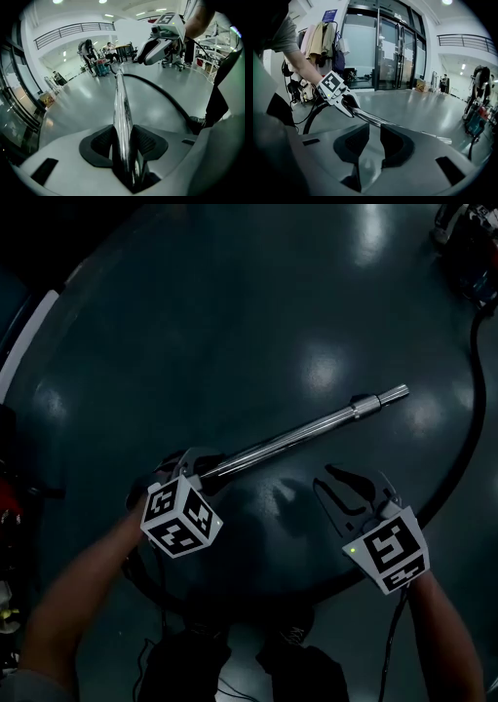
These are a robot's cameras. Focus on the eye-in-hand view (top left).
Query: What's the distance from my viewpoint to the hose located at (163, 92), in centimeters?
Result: ~57 centimeters
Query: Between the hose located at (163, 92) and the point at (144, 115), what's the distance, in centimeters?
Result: ~36 centimeters
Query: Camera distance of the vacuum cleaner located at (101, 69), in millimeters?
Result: ~1420 millimeters
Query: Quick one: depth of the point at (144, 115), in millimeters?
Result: ~459 millimeters
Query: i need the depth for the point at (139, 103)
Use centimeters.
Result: ~56 centimeters
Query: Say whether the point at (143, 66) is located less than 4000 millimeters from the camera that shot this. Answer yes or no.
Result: yes
